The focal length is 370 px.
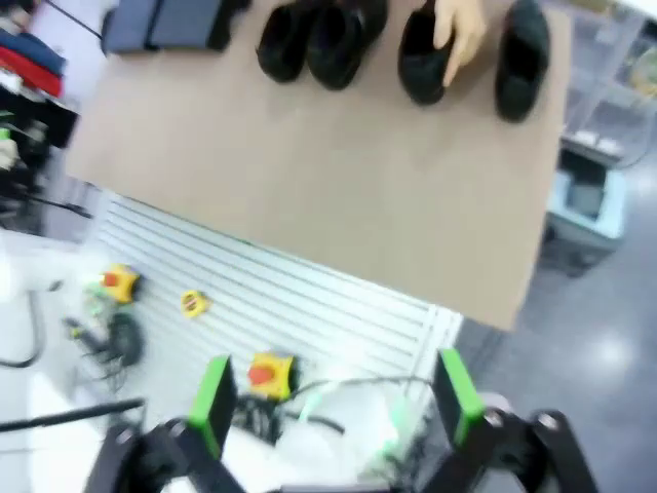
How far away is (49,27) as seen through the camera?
321.0 centimetres

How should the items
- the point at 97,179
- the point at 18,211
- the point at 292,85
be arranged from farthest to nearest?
1. the point at 18,211
2. the point at 97,179
3. the point at 292,85

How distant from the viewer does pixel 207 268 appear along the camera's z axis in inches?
32.92

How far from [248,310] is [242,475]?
1.245 ft

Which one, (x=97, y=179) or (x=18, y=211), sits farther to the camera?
(x=18, y=211)

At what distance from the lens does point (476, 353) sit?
130.8 centimetres

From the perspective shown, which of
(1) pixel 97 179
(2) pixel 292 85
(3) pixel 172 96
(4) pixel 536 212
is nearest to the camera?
(4) pixel 536 212

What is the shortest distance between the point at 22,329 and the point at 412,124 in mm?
1783

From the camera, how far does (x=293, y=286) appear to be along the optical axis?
0.758 meters

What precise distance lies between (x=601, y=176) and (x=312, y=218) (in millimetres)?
857

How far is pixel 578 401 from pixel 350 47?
1.444m

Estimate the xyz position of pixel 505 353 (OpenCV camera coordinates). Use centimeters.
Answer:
(67.1, 38.2, 127.6)

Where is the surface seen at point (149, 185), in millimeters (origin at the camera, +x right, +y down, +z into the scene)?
(-395, -149, 746)

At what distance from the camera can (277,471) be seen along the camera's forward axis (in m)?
0.707

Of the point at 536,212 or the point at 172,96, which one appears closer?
the point at 536,212

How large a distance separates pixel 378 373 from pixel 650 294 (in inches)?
50.12

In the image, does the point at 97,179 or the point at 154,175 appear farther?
the point at 97,179

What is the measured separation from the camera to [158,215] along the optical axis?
90.9 centimetres

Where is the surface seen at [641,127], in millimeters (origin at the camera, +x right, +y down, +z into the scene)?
(1357, -546, 1141)

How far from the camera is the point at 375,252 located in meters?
0.569

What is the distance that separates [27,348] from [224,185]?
1.451m

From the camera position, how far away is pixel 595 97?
851 millimetres

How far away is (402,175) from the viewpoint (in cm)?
56.8
